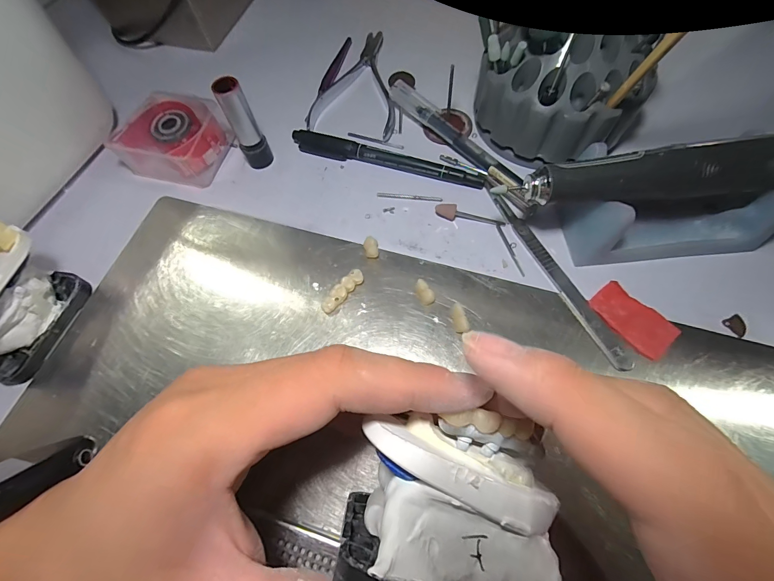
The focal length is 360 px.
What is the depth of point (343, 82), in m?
0.280
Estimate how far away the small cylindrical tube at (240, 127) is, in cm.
23.7
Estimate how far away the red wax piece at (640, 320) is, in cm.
19.9
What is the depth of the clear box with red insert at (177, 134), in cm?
25.4
